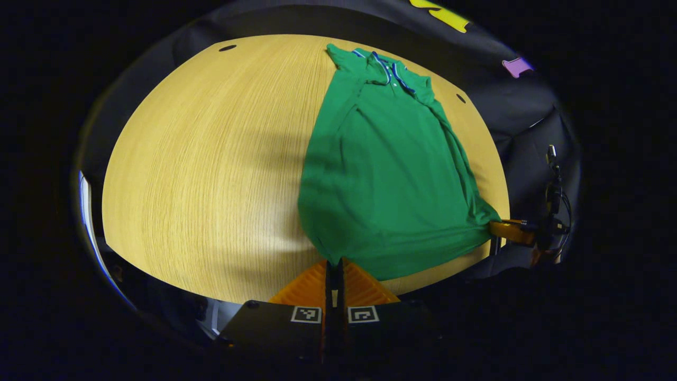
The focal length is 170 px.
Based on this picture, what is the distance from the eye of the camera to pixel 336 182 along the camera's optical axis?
18.4 cm

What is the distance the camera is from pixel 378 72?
0.862 feet

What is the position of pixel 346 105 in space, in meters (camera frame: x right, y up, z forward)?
(0.014, 0.145, 0.217)

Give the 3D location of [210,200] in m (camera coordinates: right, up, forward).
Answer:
(-0.134, -0.009, 0.141)

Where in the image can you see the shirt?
[385,175]

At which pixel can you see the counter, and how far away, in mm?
[211, 159], 150 mm

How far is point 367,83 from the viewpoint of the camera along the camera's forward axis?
249 millimetres

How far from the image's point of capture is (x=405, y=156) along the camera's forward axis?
222mm

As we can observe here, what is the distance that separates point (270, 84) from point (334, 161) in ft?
0.598

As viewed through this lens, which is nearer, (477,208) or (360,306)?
(360,306)

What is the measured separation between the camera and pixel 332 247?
0.164 meters

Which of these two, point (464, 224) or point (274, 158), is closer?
point (274, 158)

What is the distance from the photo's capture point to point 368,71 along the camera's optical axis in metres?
0.257

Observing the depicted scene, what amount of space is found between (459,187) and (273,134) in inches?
12.08

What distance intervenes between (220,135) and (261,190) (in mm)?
101

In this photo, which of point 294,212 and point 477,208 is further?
point 477,208

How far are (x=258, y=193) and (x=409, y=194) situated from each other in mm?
180

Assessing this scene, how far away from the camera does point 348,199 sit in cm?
18.2

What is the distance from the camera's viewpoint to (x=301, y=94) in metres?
0.205
